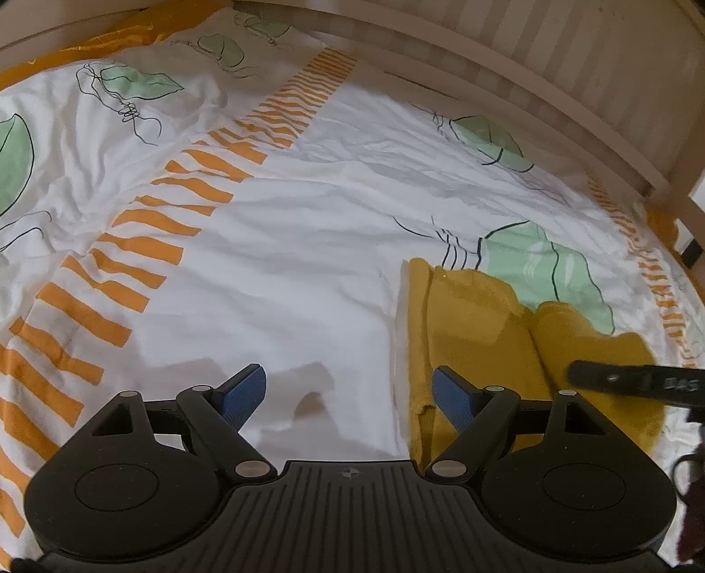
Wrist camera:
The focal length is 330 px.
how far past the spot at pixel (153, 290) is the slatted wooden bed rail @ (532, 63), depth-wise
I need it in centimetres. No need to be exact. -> Roughly 55 cm
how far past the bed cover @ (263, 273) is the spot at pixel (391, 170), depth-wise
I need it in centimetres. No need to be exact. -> Roughly 17 cm
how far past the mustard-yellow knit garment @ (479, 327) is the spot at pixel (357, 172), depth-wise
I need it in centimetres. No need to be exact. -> Roughly 10 cm
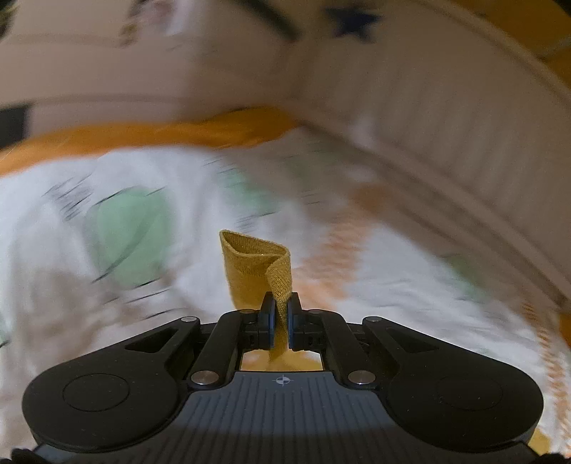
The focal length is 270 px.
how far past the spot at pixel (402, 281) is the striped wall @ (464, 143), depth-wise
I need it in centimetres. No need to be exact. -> Roughly 29 cm
